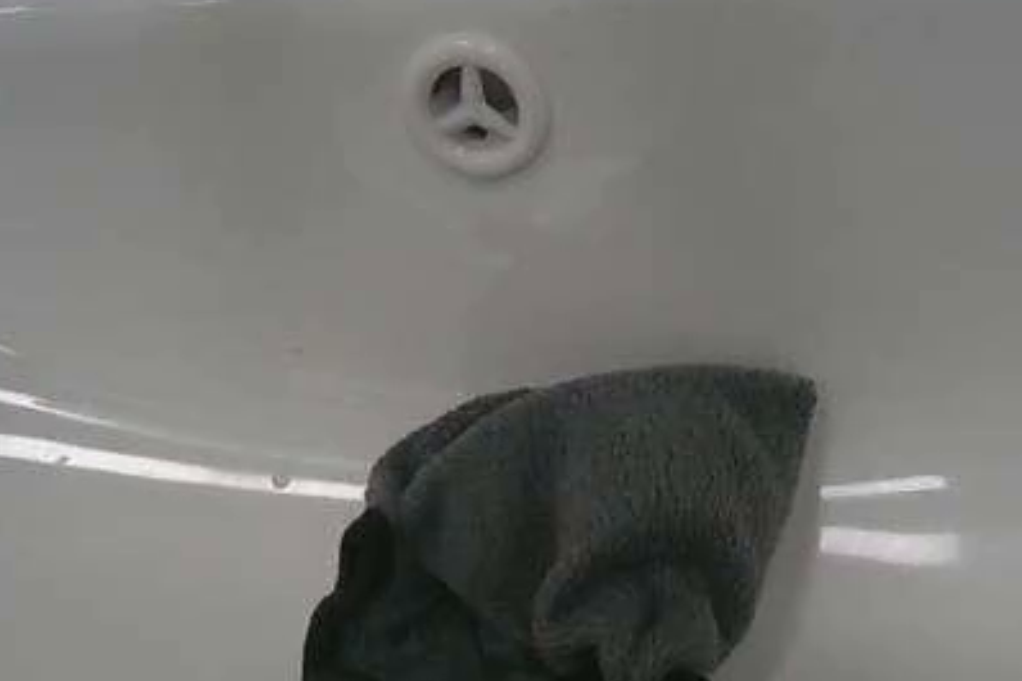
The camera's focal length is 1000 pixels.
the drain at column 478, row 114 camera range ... 0.185 metres
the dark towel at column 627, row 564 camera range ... 0.176 metres
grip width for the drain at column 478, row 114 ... 0.028 metres
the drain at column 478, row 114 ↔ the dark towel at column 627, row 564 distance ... 0.087 metres
